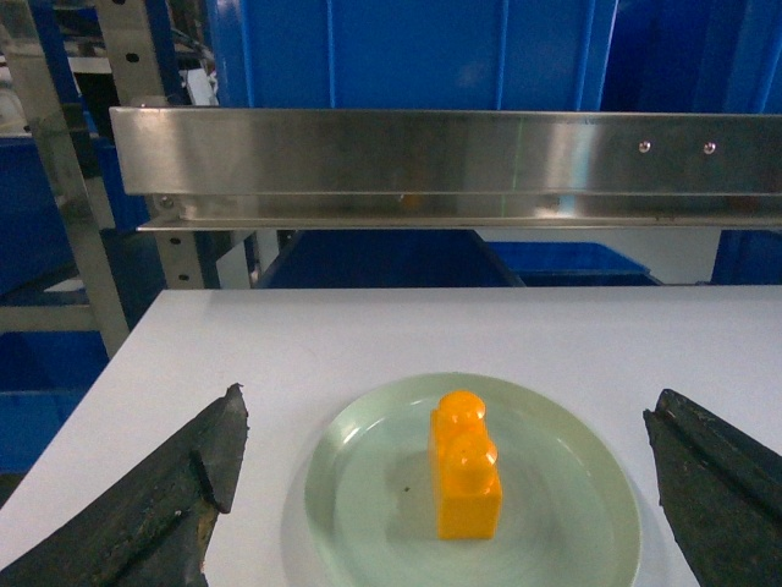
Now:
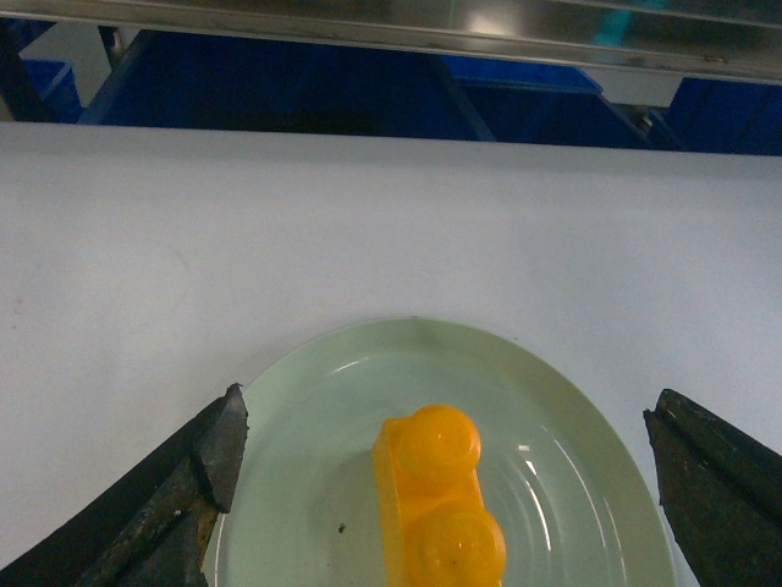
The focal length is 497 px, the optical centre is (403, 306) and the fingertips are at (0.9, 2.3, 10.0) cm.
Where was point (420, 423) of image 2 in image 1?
[448, 398]
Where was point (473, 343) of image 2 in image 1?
[496, 389]
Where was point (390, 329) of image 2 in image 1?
[440, 381]
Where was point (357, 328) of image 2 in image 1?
[417, 378]
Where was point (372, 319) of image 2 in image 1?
[428, 373]
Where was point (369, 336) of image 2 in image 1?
[426, 385]
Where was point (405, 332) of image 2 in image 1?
[450, 382]
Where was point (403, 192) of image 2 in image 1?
[455, 316]
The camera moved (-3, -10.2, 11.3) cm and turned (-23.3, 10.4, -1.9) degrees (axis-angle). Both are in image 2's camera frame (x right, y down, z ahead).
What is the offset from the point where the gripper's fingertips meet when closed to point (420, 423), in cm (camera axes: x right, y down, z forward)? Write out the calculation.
Same point in image 1: (448, 398)
Lens distortion: small
Without the rotation = (448, 398) rotated by (23.3, -10.4, 1.9) degrees = (357, 192)
Disparity in y = 192 - 423 = -231 px
Pixels from centre = 192 - 306 = -114 px
Depth = (focal length · move down - pixels from centre · move ahead) / disparity = (497 · (-10.2) - (-114) · 11.3) / (-231) = (-5069.4 - (-1288.2)) / (-231) = -3781.2 / (-231) = 16.4 cm
Right of the camera = (x - centre x) · depth / focal length = (420 - 403) · 16.4 / 497 = 0.6 cm
Down from the camera = (y - centre y) · depth / focal length = (423 - 306) · 16.4 / 497 = 3.9 cm
From the fingertips = (right, down, depth) - fingertips = (0.6, 3.9, 16.4) - (0.9, 2.3, 10.0) = (-0.3, 1.6, 6.4) cm
Would closing now pinch that exact spot? no
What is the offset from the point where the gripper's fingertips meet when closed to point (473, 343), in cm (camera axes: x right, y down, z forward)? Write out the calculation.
Same point in image 1: (496, 389)
Lens distortion: small
Without the rotation = (496, 389) rotated by (23.3, -10.4, 1.9) degrees = (405, 185)
Disparity in y = 185 - 343 = -158 px
Pixels from centre = 185 - 306 = -121 px
Depth = (focal length · move down - pixels from centre · move ahead) / disparity = (497 · (-10.2) - (-121) · 11.3) / (-158) = (-5069.4 - (-1367.3)) / (-158) = -3702.1 / (-158) = 23.4 cm
Right of the camera = (x - centre x) · depth / focal length = (473 - 403) · 23.4 / 497 = 3.3 cm
Down from the camera = (y - centre y) · depth / focal length = (343 - 306) · 23.4 / 497 = 1.7 cm
From the fingertips = (right, down, depth) - fingertips = (3.3, 1.7, 23.4) - (0.9, 2.3, 10.0) = (2.4, -0.6, 13.4) cm
Would closing now pinch that exact spot? no
